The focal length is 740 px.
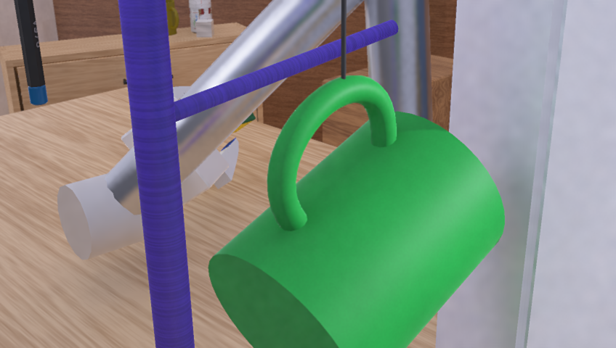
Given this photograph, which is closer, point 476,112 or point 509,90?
point 509,90

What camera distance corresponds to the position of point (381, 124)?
27.5cm

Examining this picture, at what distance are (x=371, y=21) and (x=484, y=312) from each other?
14.45 inches

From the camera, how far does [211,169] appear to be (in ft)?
2.859

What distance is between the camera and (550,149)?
28.3cm

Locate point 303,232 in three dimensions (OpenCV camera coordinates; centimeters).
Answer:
(-0.2, 2.0, 25.3)

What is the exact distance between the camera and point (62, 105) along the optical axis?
4.560 ft

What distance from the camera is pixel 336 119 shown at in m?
1.890

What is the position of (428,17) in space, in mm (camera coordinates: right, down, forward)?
(109, -143, 674)

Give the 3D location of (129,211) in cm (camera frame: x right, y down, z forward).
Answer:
(-17.5, 3.7, 72.6)

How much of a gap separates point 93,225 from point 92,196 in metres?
0.028

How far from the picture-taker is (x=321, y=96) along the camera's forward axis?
0.248 meters

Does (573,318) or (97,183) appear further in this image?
(97,183)

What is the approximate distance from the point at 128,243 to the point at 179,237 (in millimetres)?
388

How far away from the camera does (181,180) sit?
732mm

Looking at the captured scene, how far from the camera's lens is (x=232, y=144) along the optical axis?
3.191 feet

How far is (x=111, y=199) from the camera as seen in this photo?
0.718 m

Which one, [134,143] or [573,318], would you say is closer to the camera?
[573,318]

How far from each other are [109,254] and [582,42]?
67.5 cm

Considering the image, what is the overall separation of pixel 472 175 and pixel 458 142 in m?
0.014

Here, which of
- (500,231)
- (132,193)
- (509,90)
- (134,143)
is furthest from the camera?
(132,193)

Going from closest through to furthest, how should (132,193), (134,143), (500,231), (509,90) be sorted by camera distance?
(500,231)
(509,90)
(134,143)
(132,193)

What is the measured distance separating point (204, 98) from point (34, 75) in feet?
0.446
